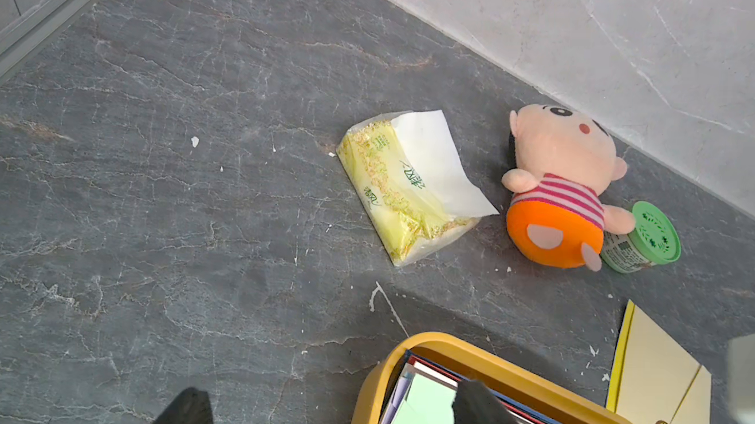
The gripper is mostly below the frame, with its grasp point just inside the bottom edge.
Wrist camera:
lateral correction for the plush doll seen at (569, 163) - right
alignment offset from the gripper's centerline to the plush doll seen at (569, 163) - right 24cm, down 6cm
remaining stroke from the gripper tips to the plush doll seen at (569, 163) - 30cm
